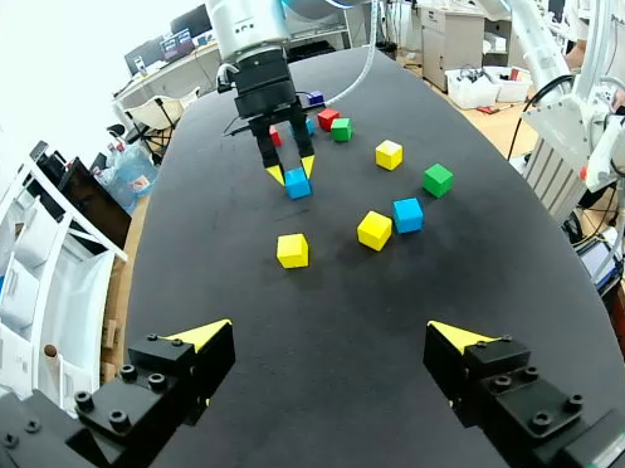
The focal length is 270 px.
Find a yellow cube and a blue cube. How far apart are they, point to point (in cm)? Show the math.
Yellow cube: at (375, 228), depth ≈ 30.4 cm
Blue cube: at (409, 217), depth ≈ 30.5 cm
Offset across the image ≈ 4.4 cm
Depth offset = 30.5 - 30.4 = 0.1 cm
Straight-line distance = √(offset across the image² + depth offset²) = √(4.4² + 0.1²) = 4.4 cm
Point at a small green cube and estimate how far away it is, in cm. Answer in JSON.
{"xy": [342, 125], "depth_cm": 43.8}
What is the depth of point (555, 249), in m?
0.262
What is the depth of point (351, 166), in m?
0.416
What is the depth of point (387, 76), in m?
0.596
